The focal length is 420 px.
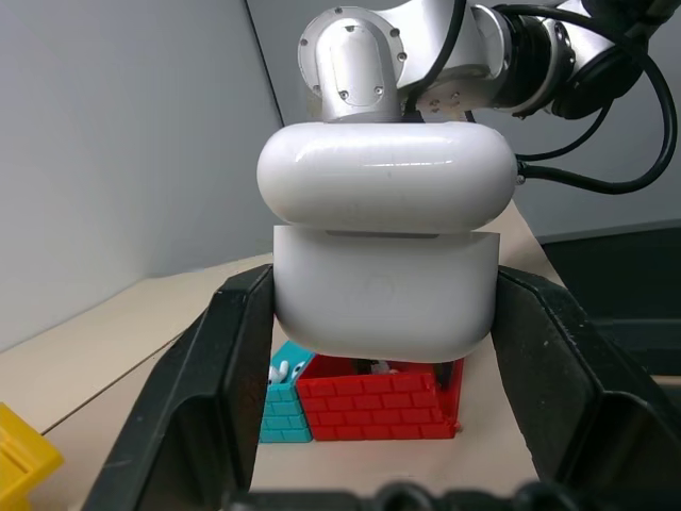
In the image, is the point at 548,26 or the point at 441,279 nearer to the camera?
the point at 441,279

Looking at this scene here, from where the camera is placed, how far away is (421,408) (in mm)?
179

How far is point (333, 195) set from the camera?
0.079 metres

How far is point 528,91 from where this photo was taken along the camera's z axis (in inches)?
11.23

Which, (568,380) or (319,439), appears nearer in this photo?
(568,380)

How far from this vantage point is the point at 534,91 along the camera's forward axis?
28.8 cm

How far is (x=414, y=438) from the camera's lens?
18.3 cm

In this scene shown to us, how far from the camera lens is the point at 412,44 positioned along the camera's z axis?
22.7cm

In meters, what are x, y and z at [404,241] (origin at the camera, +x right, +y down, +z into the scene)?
(0.013, -0.003, 0.087)

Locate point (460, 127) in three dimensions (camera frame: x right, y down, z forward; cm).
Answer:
(2.2, -2.4, 7.8)

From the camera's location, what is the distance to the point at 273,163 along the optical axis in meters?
0.080

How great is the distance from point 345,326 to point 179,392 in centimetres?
4.0

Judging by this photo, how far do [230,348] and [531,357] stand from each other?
53mm

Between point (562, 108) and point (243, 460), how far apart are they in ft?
1.061

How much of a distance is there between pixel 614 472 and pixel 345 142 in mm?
68

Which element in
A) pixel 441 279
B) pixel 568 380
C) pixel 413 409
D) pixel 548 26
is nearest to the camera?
pixel 568 380

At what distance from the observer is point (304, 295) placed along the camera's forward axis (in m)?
0.093

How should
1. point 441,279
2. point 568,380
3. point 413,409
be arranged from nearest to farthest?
point 568,380 → point 441,279 → point 413,409

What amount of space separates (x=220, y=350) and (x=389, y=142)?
0.047 m

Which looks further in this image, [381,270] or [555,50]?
[555,50]

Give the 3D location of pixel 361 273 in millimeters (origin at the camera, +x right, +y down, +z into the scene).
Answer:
(5, 3, 90)

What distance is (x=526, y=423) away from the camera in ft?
0.251

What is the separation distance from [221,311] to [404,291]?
0.037 meters
